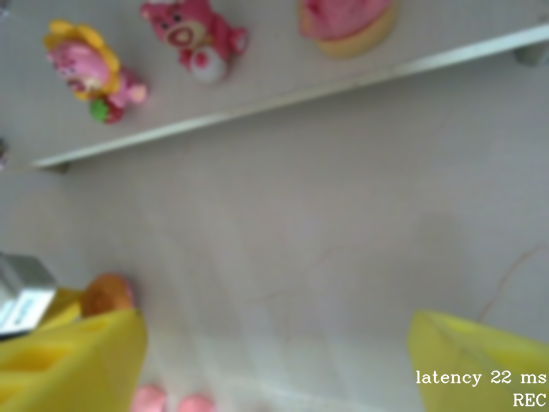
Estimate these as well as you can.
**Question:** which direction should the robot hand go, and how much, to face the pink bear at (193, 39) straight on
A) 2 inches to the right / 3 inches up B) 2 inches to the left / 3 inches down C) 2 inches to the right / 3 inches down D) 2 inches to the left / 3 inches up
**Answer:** D)

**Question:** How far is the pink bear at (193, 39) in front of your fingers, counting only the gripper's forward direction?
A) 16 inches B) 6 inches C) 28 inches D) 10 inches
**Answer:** B)

